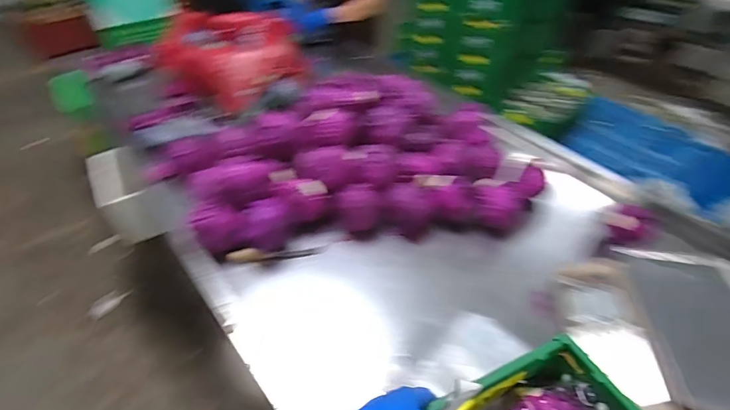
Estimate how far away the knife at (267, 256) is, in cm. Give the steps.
Opposite edges: (225, 256), (320, 252)
Actual size parallel to the image plane ≈ 23.1 cm
Apparent size = √((320 − 225)² + (256 − 252)²) = 95 px
Focal length ≈ 390 px
Distance from the camera = focal length × actual size / apparent size = 390 × 23.1 / 95 = 94.8 cm
